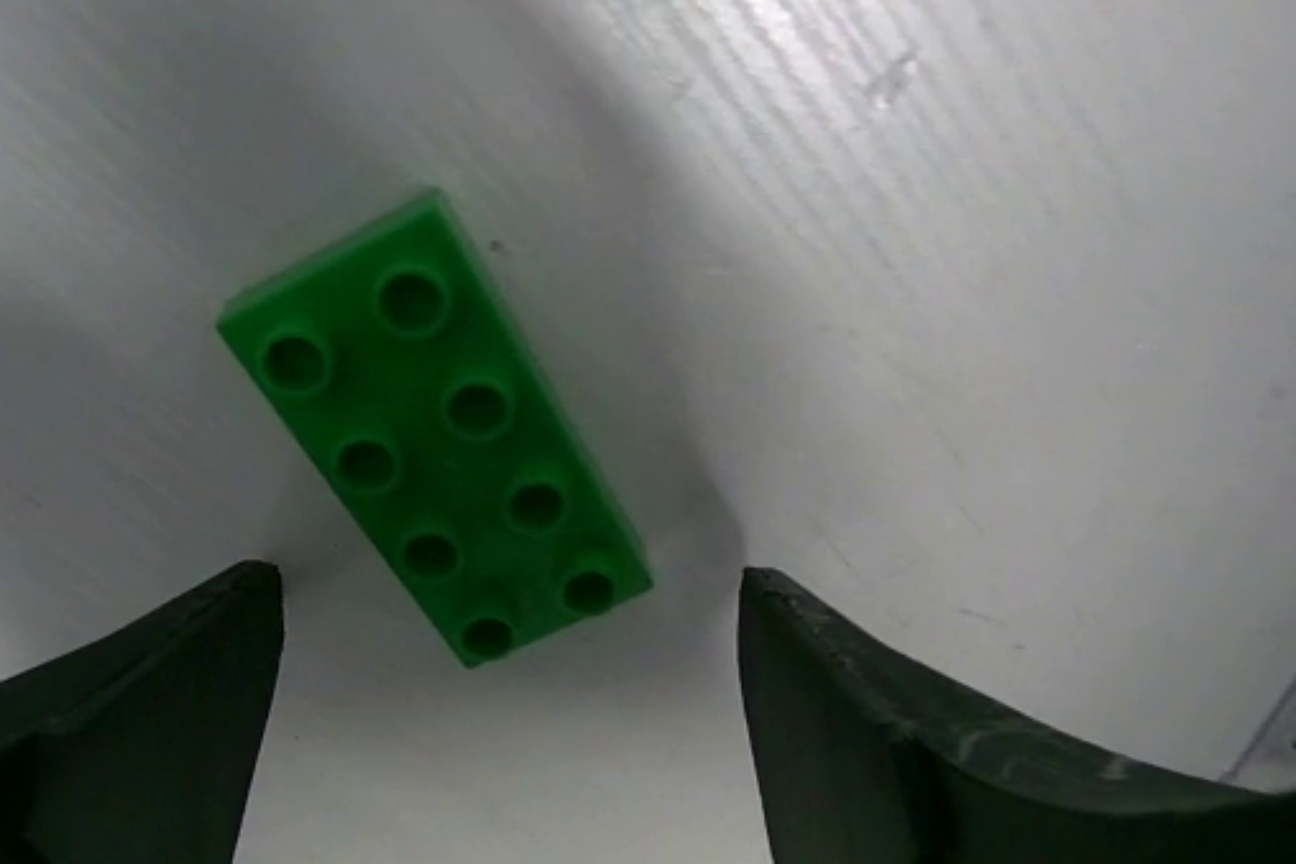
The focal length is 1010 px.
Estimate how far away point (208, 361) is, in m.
0.134
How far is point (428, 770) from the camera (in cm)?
17.5
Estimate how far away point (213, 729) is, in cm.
12.0
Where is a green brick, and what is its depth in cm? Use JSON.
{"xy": [435, 425], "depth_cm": 13.0}
